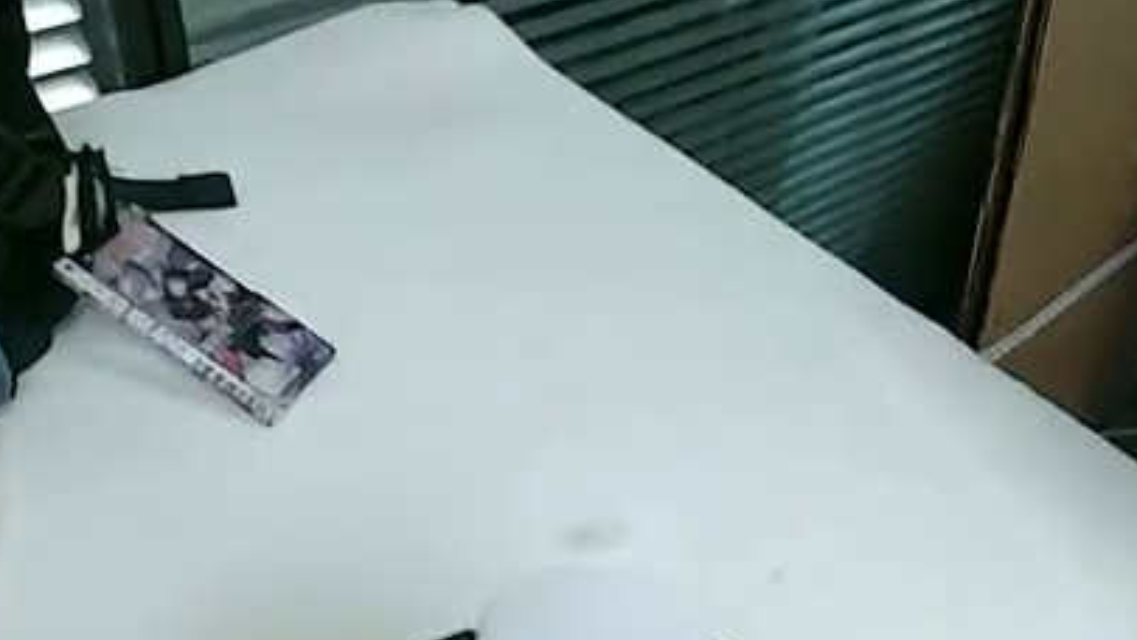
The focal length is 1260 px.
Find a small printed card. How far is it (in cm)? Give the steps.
Location: (245, 346)
Edge pixels: (103, 246), (305, 388)
Size in the image = √((305 - 103)² + (388 - 246)²) = 247 px
Real size ≈ 9.6 cm
Depth = focal length × real size / size in the image = 1260 × 9.6 / 247 = 49.0 cm
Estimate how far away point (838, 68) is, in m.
1.093
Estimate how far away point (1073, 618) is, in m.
0.467
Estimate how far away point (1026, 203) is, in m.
1.193
